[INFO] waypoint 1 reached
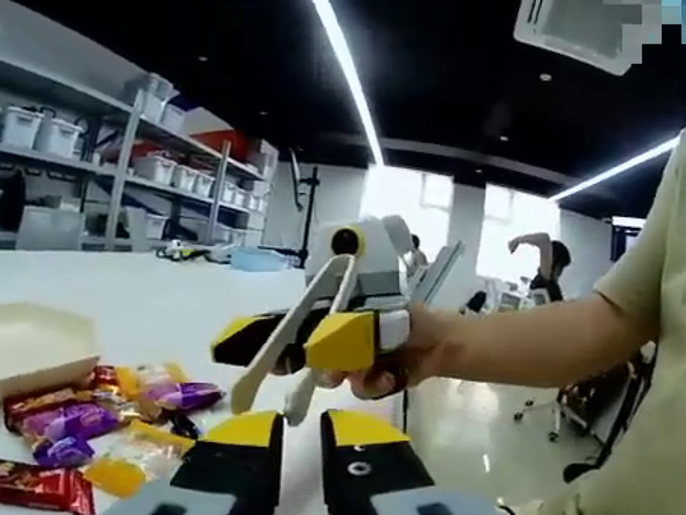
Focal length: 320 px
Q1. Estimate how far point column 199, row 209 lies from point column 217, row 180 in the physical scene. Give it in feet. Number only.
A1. 1.4

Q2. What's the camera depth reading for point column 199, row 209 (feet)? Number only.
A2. 11.7

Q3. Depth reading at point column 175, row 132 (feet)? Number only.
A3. 8.7

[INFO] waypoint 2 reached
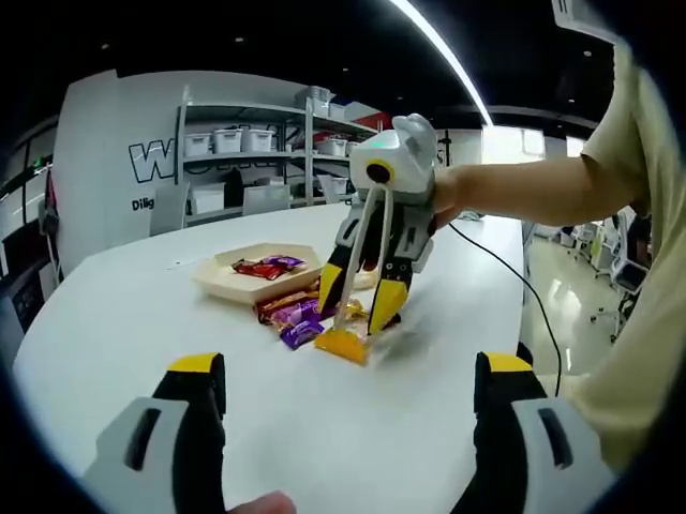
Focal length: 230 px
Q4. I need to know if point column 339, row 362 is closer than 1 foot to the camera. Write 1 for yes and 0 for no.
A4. 1

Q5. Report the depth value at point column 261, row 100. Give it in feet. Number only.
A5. 7.9

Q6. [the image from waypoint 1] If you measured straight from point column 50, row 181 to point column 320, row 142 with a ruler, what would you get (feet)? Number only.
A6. 13.8

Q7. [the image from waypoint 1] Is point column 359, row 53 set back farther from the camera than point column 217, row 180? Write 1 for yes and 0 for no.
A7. 0

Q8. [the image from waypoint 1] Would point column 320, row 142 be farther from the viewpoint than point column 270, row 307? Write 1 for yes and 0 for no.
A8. 1

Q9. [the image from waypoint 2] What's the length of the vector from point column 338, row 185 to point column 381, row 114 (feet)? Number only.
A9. 7.2

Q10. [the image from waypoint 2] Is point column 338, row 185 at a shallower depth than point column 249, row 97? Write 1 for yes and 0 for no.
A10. 0

